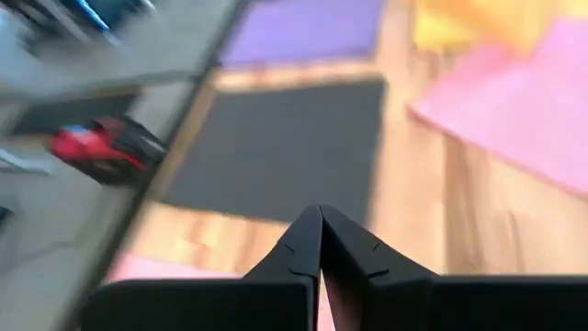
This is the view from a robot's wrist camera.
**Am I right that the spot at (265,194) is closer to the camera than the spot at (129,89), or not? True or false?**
True.

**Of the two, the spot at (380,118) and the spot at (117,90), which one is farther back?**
The spot at (117,90).

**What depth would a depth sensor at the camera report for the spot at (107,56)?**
~2.62 metres.

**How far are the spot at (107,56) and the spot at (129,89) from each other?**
~0.76 metres.

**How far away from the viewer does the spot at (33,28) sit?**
~3.35 metres.

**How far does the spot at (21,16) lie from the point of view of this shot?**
~3.44 metres.

